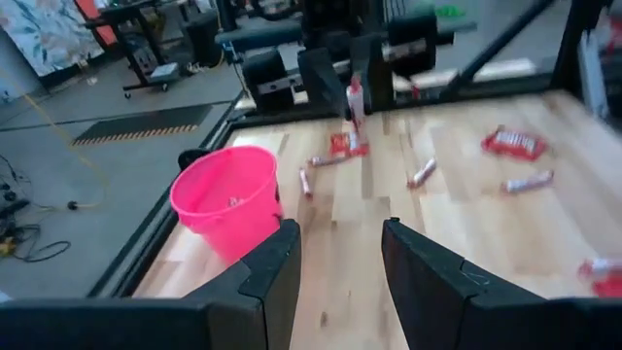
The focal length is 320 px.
Q1. How far forward, along the gripper's axis, is the pale candy stick at pixel <424, 173> from the tips of the jaws?
A. 39 cm B. 23 cm
A1. A

Q2. I need the approach-axis distance from the fingertips to the pink bucket at pixel <243, 179>.
A. 100 cm B. 165 cm C. 37 cm D. 61 cm
A2. C

